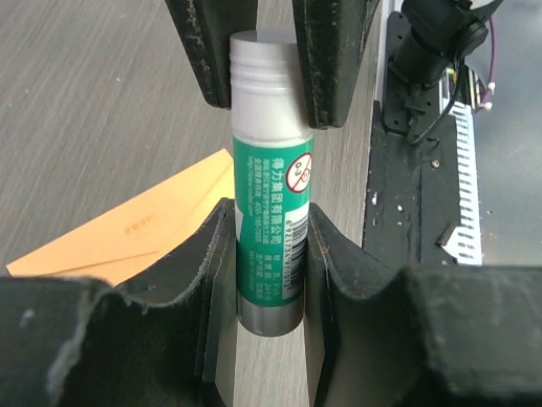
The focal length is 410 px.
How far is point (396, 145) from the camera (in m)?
0.472
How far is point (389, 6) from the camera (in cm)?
58.4
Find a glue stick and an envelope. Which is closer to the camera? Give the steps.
Glue stick: pixel (269, 124), depth: about 9.0 cm
Envelope: pixel (123, 241), depth: about 36.8 cm
Comparison: 9.0 < 36.8
Closer: glue stick
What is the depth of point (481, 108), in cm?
51.9
